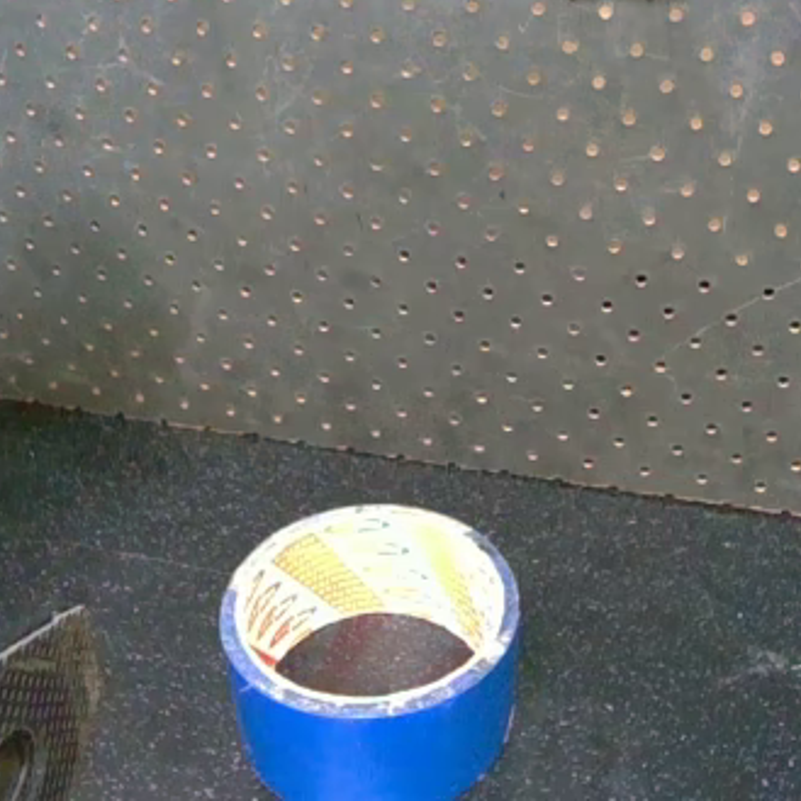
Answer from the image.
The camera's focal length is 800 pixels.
Input: To turn away from the pegboard located at (770, 239), should the wrist camera pan left or right?
Output: Left
Input: Turned upside down by a half turn, would the image show the pegboard located at (770, 239) in its left half?
Output: Yes
